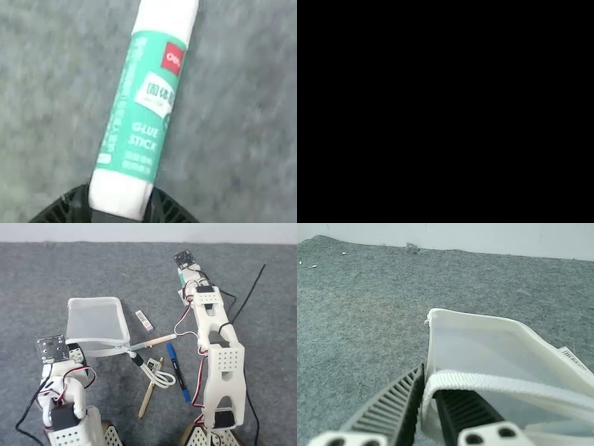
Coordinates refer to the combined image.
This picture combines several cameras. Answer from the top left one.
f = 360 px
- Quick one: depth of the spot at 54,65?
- ~5.5 inches.
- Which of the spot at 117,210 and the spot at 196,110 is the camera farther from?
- The spot at 196,110.
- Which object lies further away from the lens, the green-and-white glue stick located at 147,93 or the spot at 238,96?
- The spot at 238,96.
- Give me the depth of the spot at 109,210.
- ~4.7 inches.
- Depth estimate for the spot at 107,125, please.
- ~5.3 inches.
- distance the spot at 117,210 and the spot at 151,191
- ~0.6 inches.
